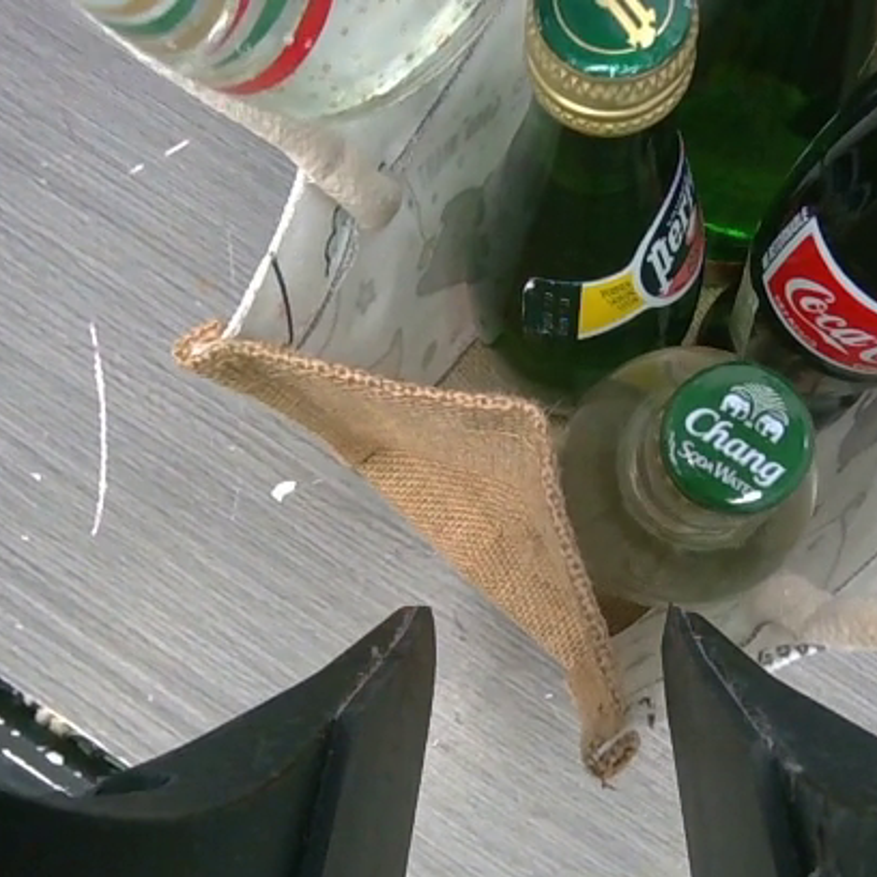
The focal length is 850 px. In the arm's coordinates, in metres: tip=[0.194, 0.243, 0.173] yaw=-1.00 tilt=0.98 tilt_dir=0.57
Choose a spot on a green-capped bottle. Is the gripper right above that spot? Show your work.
Green-capped bottle: pixel (609, 263)
Where the gripper would land: (554, 620)
Offset right in the image ≈ 0.014 m
Offset up in the image ≈ 0.080 m
Image right, in the arm's axes = (cos(yaw), sin(yaw)) = (cos(-1.00), sin(-1.00)) = (0.540, -0.841)
Image up, in the arm's axes = (-sin(yaw), cos(yaw)) = (0.841, 0.540)
Move = offset right × image right + offset up × image up = 0.014 × (0.540, -0.841) + 0.080 × (0.841, 0.540) = (0.075, 0.031) m
New position = tip + move = (0.194, 0.243) + (0.075, 0.031) = (0.269, 0.274) m
Length of the move = √(0.075² + 0.031²) = 0.081 m
Lined up (within 0.02 m)? 0.081 ≥ 0.02, so no
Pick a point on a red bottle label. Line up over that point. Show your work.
Red bottle label: pixel (858, 334)
Where the gripper would land: (554, 620)
Offset right in the image ≈ 0.068 m
Offset up in the image ≈ 0.063 m
Image right, in the arm's axes = (cos(yaw), sin(yaw)) = (cos(-1.00), sin(-1.00)) = (0.540, -0.841)
Image up, in the arm's axes = (-sin(yaw), cos(yaw)) = (0.841, 0.540)
Move = offset right × image right + offset up × image up = 0.068 × (0.540, -0.841) + 0.063 × (0.841, 0.540) = (0.090, -0.023) m
New position = tip + move = (0.194, 0.243) + (0.090, -0.023) = (0.284, 0.220) m
Length of the move = √(0.090² + (-0.023)²) = 0.093 m
Lined up to begin with (within 0.02 m)? 0.093 ≥ 0.02, so no
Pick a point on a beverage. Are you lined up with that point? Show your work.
Beverage: pixel (777, 65)
Where the gripper would land: (554, 620)
Offset right in the image ≈ 0.054 m
Offset up in the image ≈ 0.132 m
Image right, in the arm's axes = (cos(yaw), sin(yaw)) = (cos(-1.00), sin(-1.00)) = (0.540, -0.841)
Image up, in the arm's axes = (-sin(yaw), cos(yaw)) = (0.841, 0.540)
Move = offset right × image right + offset up × image up = 0.054 × (0.540, -0.841) + 0.132 × (0.841, 0.540) = (0.140, 0.026) m
New position = tip + move = (0.194, 0.243) + (0.140, 0.026) = (0.334, 0.269) m
Length of the move = √(0.140² + 0.026²) = 0.142 m
Lined up (within 0.02 m)? 0.142 ≥ 0.02, so no
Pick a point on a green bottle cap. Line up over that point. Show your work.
Green bottle cap: pixel (734, 424)
Where the gripper would land: (554, 620)
Offset right in the image ≈ 0.032 m
Offset up in the image ≈ 0.034 m
Image right, in the arm's axes = (cos(yaw), sin(yaw)) = (cos(-1.00), sin(-1.00)) = (0.540, -0.841)
Image up, in the arm's axes = (-sin(yaw), cos(yaw)) = (0.841, 0.540)
Move = offset right × image right + offset up × image up = 0.032 × (0.540, -0.841) + 0.034 × (0.841, 0.540) = (0.046, -0.009) m
New position = tip + move = (0.194, 0.243) + (0.046, -0.009) = (0.240, 0.234) m
Length of the move = √(0.046² + (-0.009)²) = 0.047 m
Lined up to begin with (within 0.02 m)? 0.047 ≥ 0.02, so no
